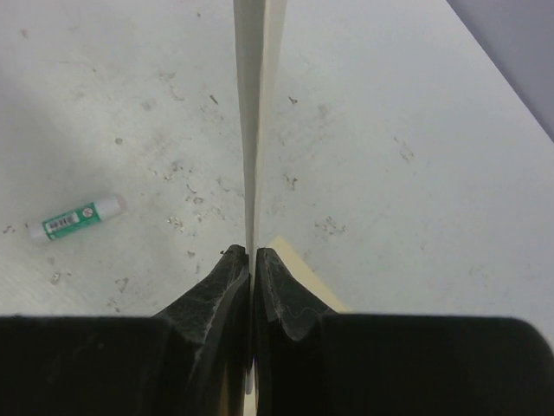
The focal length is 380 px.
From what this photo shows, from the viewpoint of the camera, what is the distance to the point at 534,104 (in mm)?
548

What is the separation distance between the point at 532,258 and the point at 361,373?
606 mm

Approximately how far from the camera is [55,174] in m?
0.35

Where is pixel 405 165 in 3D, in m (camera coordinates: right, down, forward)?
(0.160, -0.054, 0.477)

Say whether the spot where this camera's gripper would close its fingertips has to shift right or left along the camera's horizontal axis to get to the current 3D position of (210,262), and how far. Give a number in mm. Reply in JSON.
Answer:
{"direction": "left", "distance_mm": 58}

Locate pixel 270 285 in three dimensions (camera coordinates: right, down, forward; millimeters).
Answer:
(-2, 20, 98)

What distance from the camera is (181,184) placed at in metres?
0.39

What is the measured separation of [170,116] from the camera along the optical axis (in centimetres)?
39.0

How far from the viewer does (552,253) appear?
1.774 ft

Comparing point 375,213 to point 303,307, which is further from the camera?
point 375,213

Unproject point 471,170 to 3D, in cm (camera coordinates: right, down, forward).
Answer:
(25.6, -5.0, 50.9)

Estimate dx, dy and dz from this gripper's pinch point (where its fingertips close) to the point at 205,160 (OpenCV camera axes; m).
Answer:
(-0.065, -0.068, 0.249)

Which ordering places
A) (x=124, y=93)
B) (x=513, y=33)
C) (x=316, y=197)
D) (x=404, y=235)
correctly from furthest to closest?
(x=513, y=33) > (x=404, y=235) > (x=316, y=197) > (x=124, y=93)

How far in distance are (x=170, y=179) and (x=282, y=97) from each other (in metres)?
0.16

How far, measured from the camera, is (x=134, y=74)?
38.3cm

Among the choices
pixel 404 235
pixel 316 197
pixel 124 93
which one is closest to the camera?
pixel 124 93

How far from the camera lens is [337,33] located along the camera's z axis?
464 mm

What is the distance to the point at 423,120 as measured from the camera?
492 millimetres

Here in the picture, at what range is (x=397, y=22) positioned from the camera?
494mm

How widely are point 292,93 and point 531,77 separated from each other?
34.3 centimetres

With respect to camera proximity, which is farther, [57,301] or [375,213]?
[375,213]

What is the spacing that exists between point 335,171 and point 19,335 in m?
0.43

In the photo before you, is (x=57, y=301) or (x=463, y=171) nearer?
(x=57, y=301)

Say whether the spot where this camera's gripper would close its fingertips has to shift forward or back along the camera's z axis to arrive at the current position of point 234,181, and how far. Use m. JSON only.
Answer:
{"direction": "forward", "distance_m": 0.256}

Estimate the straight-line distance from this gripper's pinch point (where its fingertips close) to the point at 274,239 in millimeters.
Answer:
265

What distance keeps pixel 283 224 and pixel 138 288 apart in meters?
0.17

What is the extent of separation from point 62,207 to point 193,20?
0.24 m
